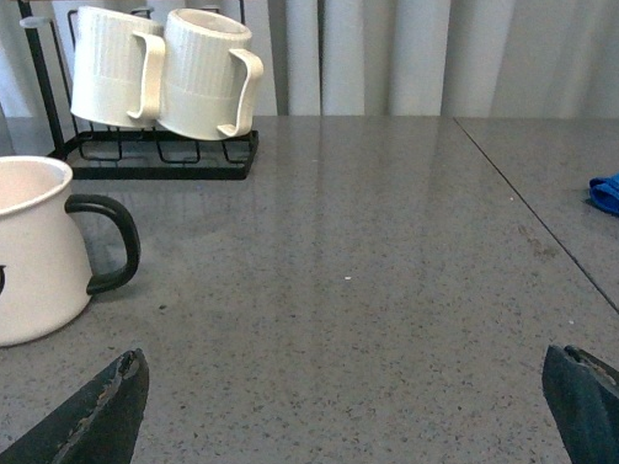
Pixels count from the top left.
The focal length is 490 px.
Is the gap between the camera and the surface at (181,448) smaller than 10 cm? (Y/N)
N.
Is the gap between the camera and the black rack seen at (161,158) smaller than 77 cm? (Y/N)
Y.
Is the gap between the camera and the surface at (36,123) smaller than 52 cm? (Y/N)
N.
Is the gap between the camera and the surface at (239,96) smaller than 20 cm? (Y/N)
N.
Is the gap between the camera and the surface at (486,462) smaller than 10 cm? (Y/N)
N.
